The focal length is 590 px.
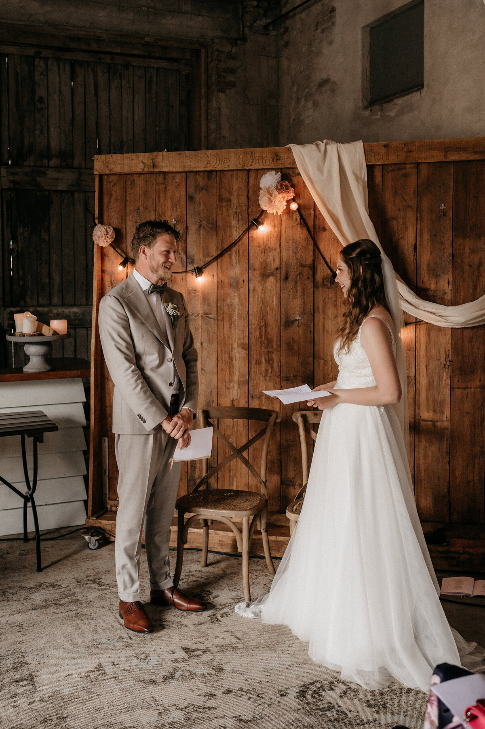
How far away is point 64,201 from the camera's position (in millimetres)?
6309

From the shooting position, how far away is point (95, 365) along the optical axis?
3.93 metres

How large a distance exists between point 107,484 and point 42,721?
6.69 ft

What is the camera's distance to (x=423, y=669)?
2291 mm

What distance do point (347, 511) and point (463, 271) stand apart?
1.84 m

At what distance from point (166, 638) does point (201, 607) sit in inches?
11.3

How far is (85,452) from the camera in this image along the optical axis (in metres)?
5.58

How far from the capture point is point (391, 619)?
2391 millimetres

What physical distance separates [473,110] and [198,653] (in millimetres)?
3660

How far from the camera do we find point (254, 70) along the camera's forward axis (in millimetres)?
5934

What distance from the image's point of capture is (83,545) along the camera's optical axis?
12.7 ft

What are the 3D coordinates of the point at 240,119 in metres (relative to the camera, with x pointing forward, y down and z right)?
(5.88, -2.44, -0.02)

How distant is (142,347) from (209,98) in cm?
411

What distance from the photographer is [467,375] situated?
3.60 metres

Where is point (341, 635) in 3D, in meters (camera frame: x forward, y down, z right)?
(2.41, 1.11, 0.40)

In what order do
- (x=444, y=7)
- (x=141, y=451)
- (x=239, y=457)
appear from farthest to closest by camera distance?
(x=444, y=7) → (x=239, y=457) → (x=141, y=451)

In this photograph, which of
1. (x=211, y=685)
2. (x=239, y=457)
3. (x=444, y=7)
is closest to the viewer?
(x=211, y=685)

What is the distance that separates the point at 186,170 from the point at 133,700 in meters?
2.94

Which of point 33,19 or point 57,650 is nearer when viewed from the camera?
point 57,650

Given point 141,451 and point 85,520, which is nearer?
point 141,451

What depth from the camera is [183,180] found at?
3.80 metres

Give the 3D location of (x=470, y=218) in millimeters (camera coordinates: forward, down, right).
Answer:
(3545, -876, 1367)
